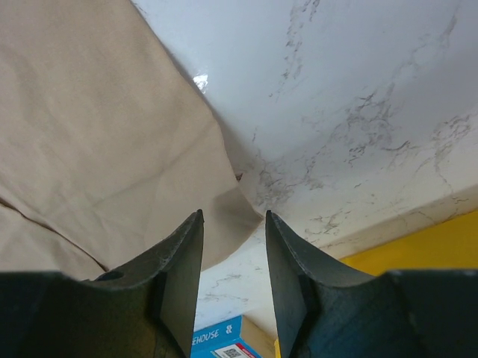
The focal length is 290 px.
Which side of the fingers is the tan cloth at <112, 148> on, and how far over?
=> 7.2 centimeters to the left
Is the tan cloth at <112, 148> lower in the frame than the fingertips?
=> No
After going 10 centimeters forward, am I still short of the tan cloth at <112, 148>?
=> No
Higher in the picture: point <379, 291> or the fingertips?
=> The fingertips
